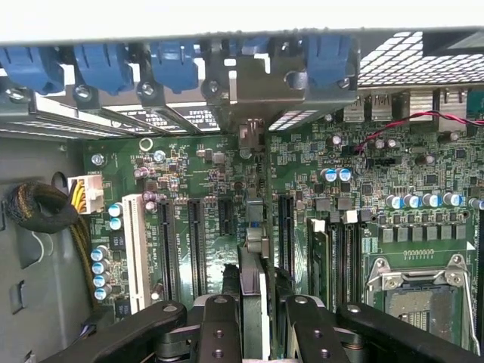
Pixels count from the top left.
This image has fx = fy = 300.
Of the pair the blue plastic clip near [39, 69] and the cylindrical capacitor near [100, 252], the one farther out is the cylindrical capacitor.
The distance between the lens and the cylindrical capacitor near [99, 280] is 20.0 centimeters.
